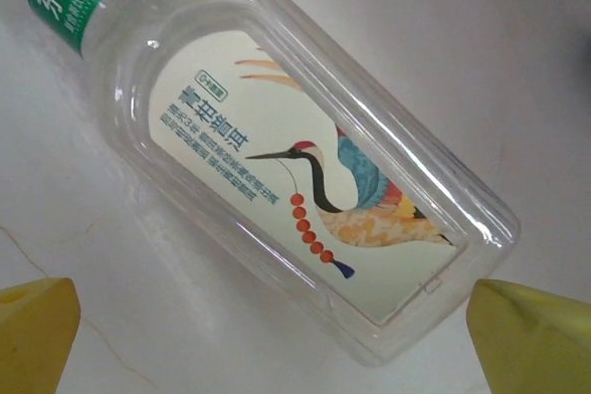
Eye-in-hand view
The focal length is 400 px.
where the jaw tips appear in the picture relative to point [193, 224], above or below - below
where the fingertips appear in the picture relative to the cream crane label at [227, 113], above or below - below
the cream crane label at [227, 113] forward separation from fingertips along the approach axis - 0.4in
